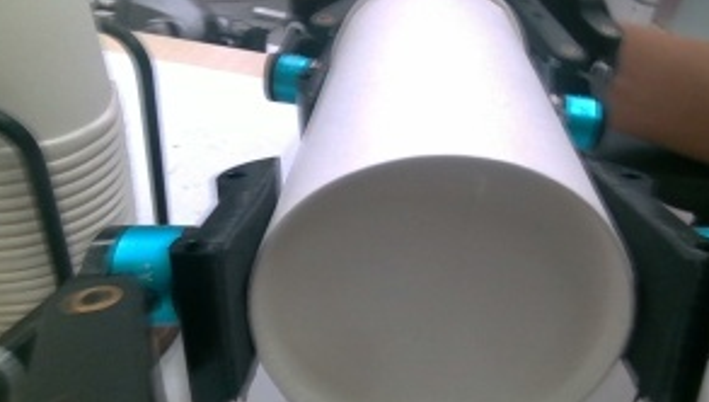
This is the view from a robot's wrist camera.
From the viewpoint of this photo, the point at (460, 187) is 7.2 cm away.
The actual distance between the point at (414, 238) and the cup at (436, 265) is close to 0.6 cm.
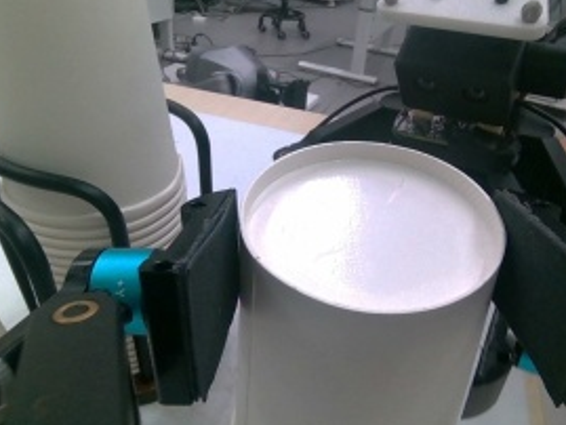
From the viewpoint of this photo, the point at (133, 49) is 17.2 cm away.
The actual distance between the point at (560, 198) and the cup at (367, 282) is close to 11.0 cm.
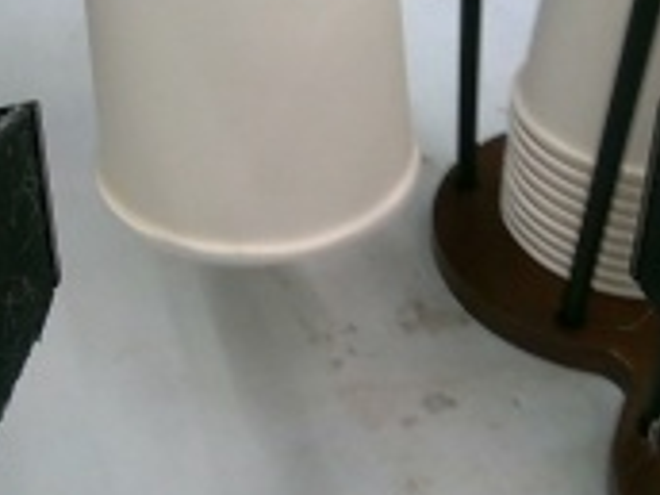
From the viewpoint of this photo, the point at (216, 163) is 15.3 cm away.
The actual distance between the point at (113, 454) and the point at (259, 117) is close to 11.8 cm.
